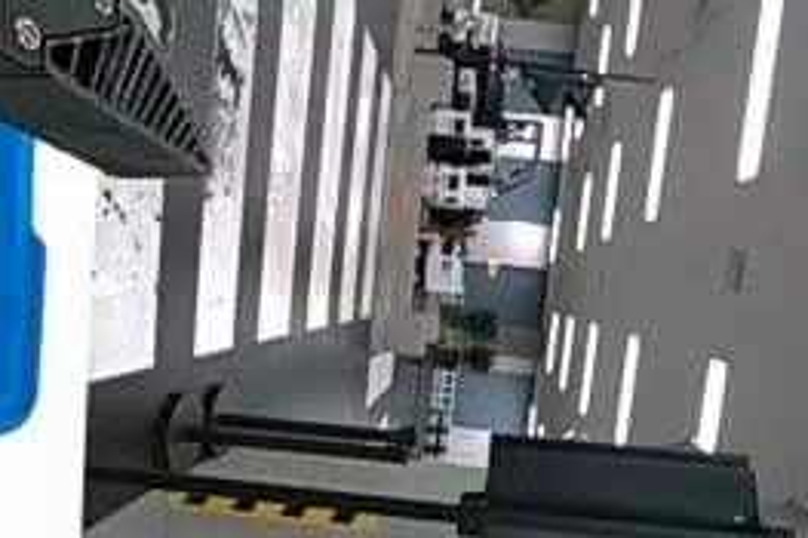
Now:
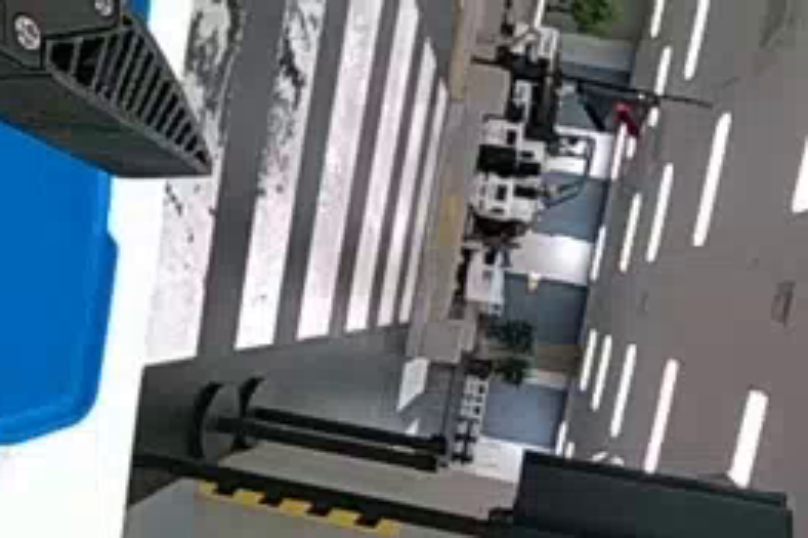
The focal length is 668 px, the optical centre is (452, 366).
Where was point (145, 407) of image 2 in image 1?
[102, 419]
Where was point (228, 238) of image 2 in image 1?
[178, 244]
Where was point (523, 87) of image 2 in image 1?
[468, 75]
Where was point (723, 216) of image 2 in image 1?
[673, 191]
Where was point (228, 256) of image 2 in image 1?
[179, 263]
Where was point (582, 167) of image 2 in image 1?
[532, 152]
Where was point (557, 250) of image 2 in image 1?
[514, 236]
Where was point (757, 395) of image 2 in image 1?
[717, 363]
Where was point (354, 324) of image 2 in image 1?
[315, 322]
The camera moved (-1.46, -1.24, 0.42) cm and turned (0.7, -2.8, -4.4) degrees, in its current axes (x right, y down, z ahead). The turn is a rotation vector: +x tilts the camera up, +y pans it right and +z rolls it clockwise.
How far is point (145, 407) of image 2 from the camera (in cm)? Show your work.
Same point in image 1: (102, 419)
Lens distortion: small
Corrected for the turn = (102, 419) rotated by (-0.7, 2.8, 4.4) degrees = (139, 401)
Parallax in x = 139 - 145 = -6 px, too small to triangulate
Depth by eye: about 207.8 cm
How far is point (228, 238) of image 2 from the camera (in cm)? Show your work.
Same point in image 1: (178, 244)
Lens distortion: small
Corrected for the turn = (178, 244) rotated by (-0.7, 2.8, 4.4) degrees = (226, 236)
Parallax in x = 226 - 228 = -2 px, too small to triangulate
Depth by eye: about 242.8 cm
